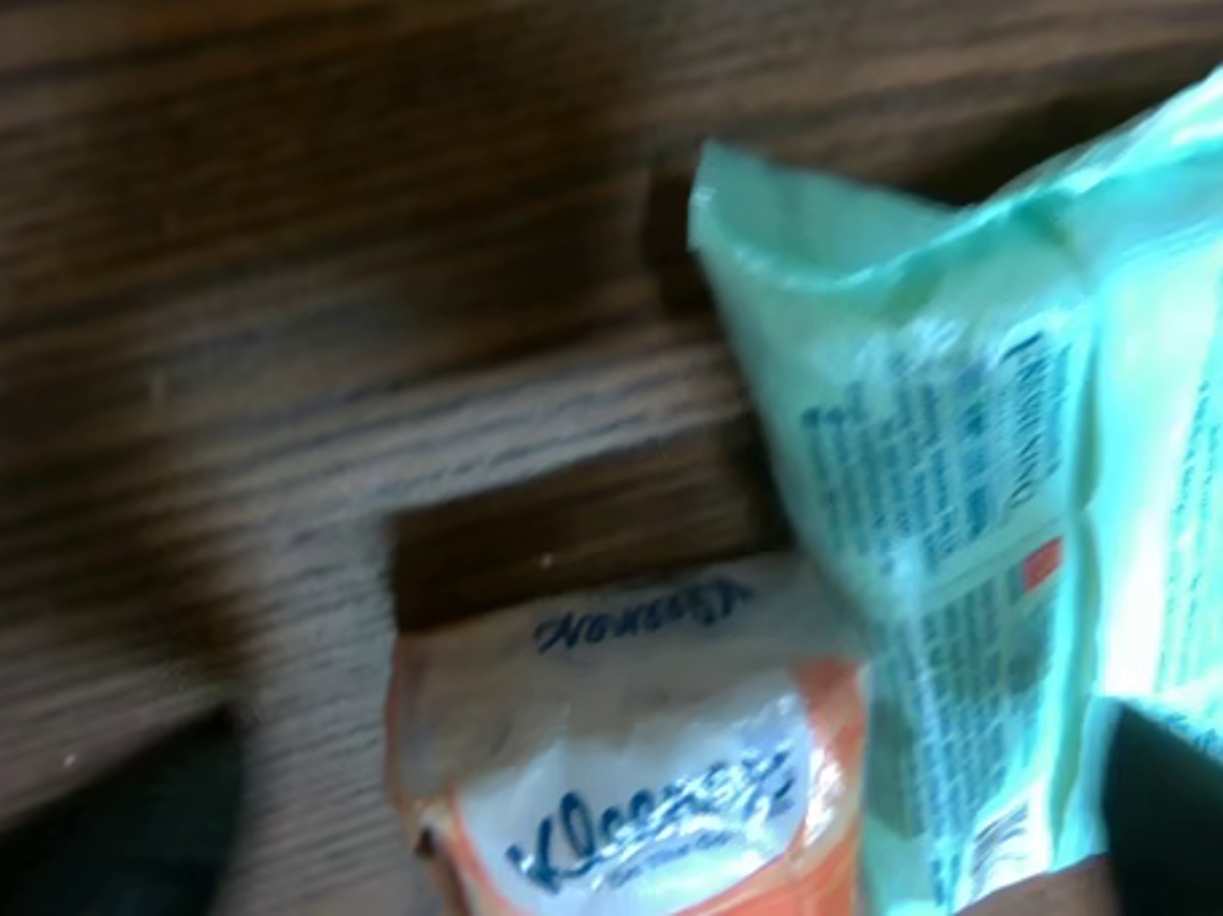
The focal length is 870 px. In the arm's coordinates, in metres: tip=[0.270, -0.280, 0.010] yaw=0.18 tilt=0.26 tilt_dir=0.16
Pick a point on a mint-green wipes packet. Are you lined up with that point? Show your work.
Mint-green wipes packet: pixel (1098, 376)
Where the gripper would land: (649, 744)
Error right in the image ≈ 0.040 m
Error up in the image ≈ 0.042 m
Image right, in the arm's axes = (cos(yaw), sin(yaw)) = (cos(0.18), sin(0.18)) = (0.984, 0.179)
Image up, in the arm's axes = (-sin(yaw), cos(yaw)) = (-0.179, 0.984)
Move = error right × image right + error up × image up = 0.040 × (0.984, 0.179) + 0.042 × (-0.179, 0.984) = (0.032, 0.048) m
New position = tip + move = (0.270, -0.280) + (0.032, 0.048) = (0.302, -0.232) m
Length of the move = √(0.032² + 0.048²) = 0.058 m
Lined up (within 0.02 m)? 0.058 ≥ 0.02, so no
